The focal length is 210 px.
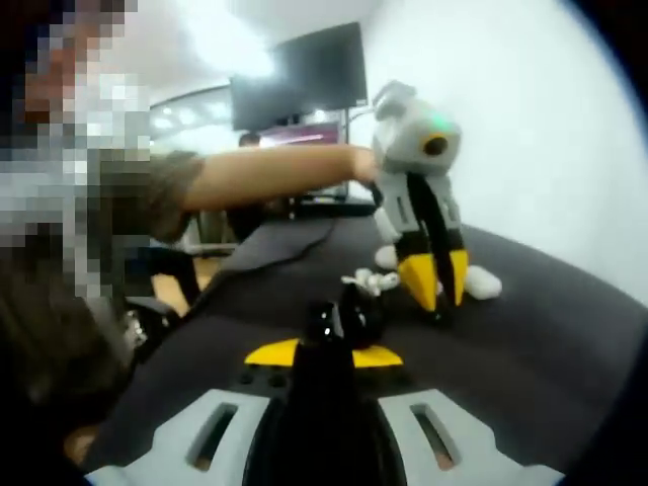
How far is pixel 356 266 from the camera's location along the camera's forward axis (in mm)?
279

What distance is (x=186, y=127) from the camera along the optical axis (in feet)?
6.870

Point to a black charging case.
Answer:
(350, 313)

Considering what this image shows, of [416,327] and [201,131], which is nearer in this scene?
[416,327]

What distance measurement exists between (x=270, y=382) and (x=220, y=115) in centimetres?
298.1

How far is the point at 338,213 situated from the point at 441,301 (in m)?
1.189

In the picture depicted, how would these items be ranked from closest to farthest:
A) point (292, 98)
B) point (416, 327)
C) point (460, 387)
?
point (460, 387)
point (416, 327)
point (292, 98)

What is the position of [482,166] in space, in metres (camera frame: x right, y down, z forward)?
(0.542, -0.265, 0.550)

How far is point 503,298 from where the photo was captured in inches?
6.69

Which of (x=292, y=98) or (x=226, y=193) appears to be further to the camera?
(x=292, y=98)

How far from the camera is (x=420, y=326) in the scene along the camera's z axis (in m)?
0.149

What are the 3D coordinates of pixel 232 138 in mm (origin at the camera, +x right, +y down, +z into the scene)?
(-1138, -1316, 2261)

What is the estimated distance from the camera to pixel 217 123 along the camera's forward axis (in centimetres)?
216.9

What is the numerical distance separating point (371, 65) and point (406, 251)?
6.132 feet

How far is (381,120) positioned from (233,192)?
0.183m

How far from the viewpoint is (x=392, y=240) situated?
0.172 m

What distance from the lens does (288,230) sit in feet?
1.682

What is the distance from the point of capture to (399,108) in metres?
0.141
